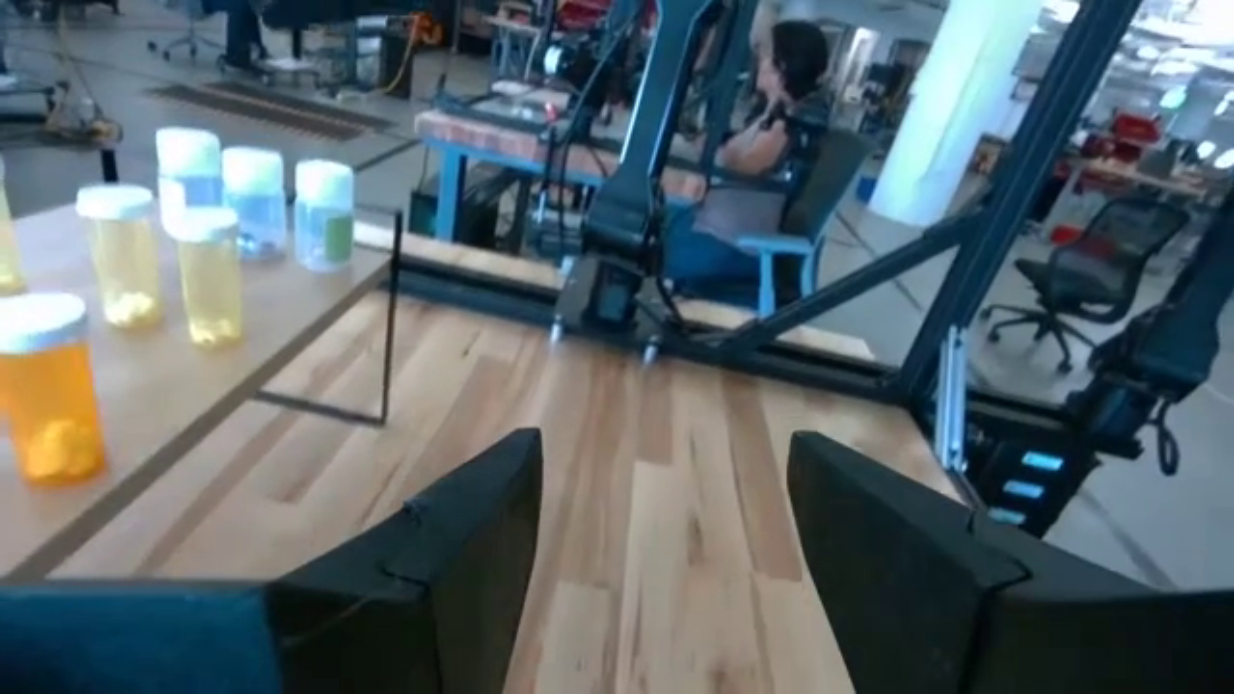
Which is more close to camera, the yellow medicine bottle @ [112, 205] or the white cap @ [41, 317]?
white cap

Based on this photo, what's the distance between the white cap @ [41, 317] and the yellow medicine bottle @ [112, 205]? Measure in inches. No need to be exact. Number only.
4

